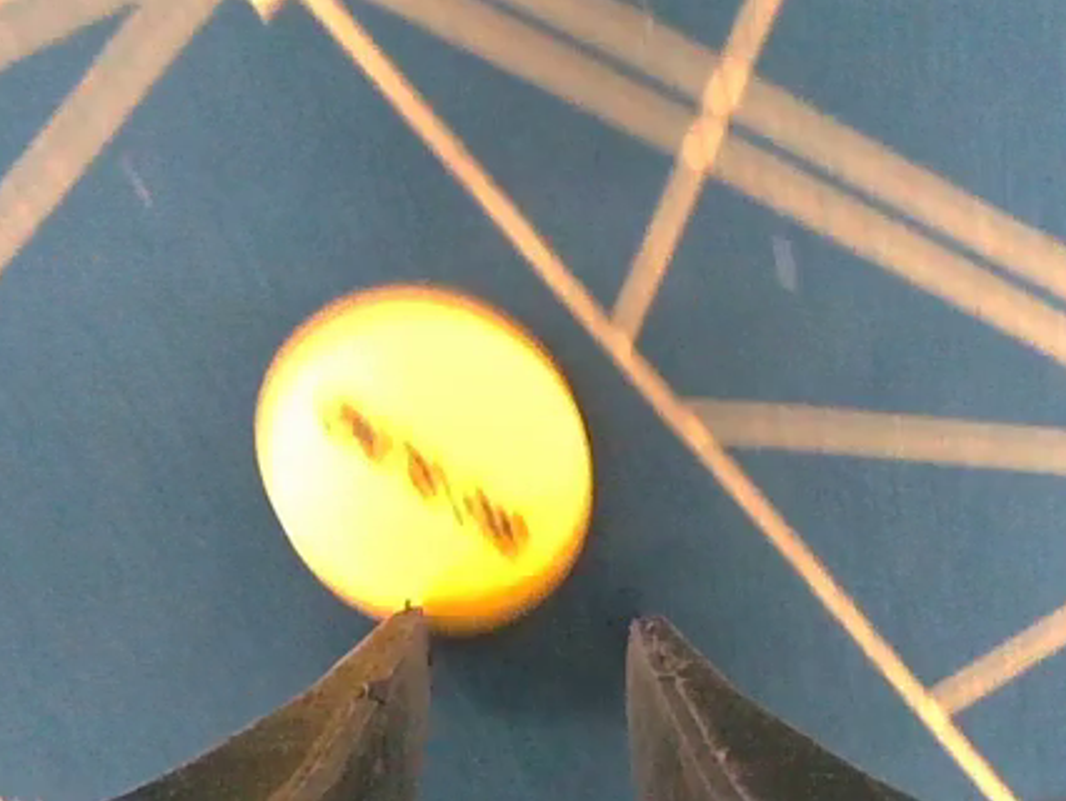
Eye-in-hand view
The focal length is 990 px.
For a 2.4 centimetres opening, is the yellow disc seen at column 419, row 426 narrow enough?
No
